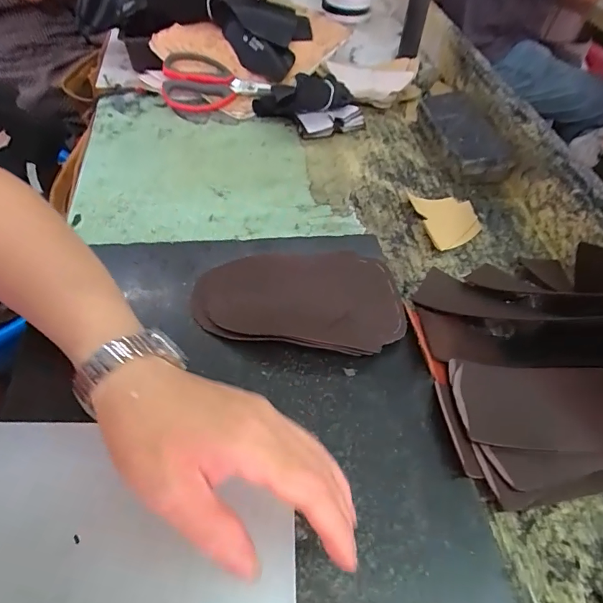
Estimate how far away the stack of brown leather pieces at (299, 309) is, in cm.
36.4
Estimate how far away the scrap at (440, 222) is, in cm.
50.6
